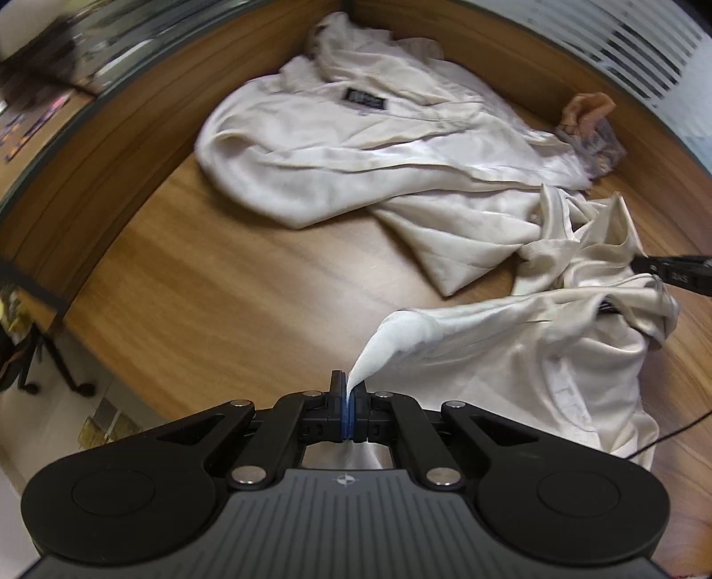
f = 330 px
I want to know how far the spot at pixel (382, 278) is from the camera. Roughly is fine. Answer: Around 30 centimetres
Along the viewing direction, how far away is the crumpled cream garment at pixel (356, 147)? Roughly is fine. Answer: Around 34 centimetres
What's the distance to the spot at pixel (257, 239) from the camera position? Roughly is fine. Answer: Around 31 centimetres
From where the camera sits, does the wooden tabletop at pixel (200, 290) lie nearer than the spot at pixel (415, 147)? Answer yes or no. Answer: Yes
